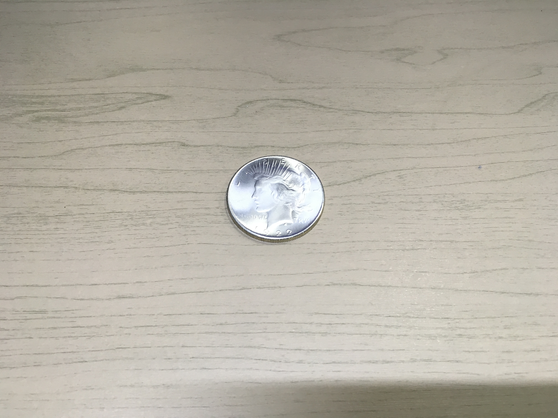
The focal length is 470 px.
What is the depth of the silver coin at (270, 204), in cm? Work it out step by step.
Opposite edges: (226, 198), (324, 198)
Actual size ≈ 3.8 cm
Apparent size = 324 - 226 = 98 px
Distance from the camera = focal length × actual size / apparent size = 470 × 3.8 / 98 = 18.2 cm
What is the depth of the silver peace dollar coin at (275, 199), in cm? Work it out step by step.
Opposite edges: (226, 199), (324, 199)
Actual size ≈ 3.8 cm
Apparent size = 324 - 226 = 98 px
Distance from the camera = focal length × actual size / apparent size = 470 × 3.8 / 98 = 18.2 cm
